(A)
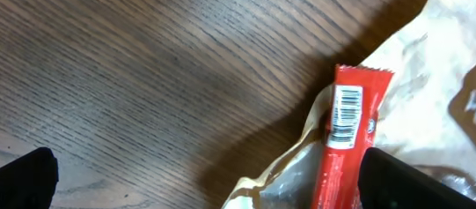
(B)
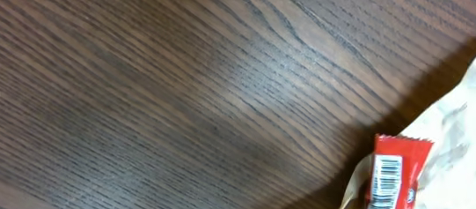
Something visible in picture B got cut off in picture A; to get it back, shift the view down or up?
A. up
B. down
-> A.
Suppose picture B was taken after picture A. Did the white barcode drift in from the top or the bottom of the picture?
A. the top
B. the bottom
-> A.
